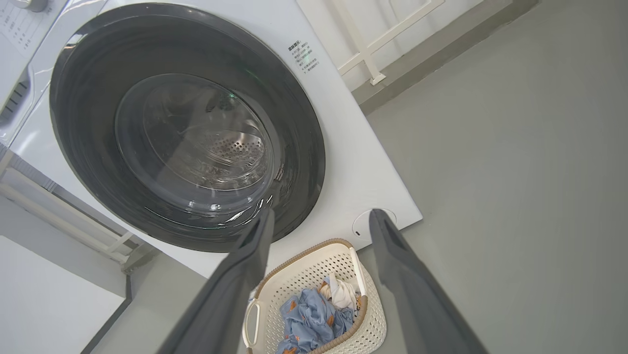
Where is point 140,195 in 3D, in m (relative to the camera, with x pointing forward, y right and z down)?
(0.490, -0.353, 0.039)

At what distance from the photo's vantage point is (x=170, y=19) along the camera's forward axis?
11.69 inches

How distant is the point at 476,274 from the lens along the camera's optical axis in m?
0.444

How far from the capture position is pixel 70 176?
455 millimetres

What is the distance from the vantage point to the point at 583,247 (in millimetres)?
371

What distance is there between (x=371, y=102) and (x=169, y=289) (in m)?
1.330

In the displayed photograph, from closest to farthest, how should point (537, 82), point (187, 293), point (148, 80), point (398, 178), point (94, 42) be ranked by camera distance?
point (94, 42) < point (148, 80) < point (398, 178) < point (537, 82) < point (187, 293)

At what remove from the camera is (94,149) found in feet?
1.378

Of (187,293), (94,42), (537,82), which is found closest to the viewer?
(94,42)

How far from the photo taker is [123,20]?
11.97 inches

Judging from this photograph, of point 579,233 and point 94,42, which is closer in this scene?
point 94,42

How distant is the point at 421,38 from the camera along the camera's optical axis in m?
1.215

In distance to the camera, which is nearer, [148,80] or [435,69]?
[148,80]

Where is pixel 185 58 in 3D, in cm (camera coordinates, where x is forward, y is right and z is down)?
(34.1, -18.1, -16.7)

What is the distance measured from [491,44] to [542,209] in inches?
34.41

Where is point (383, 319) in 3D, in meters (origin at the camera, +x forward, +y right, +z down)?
(0.441, 0.129, 0.262)

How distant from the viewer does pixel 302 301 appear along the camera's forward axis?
578mm

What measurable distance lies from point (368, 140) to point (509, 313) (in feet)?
1.194

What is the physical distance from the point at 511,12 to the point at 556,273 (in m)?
1.159

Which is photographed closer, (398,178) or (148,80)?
(148,80)

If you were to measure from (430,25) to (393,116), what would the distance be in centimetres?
56.5

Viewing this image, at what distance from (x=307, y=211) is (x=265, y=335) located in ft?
0.943

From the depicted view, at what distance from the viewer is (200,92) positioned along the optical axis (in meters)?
0.417
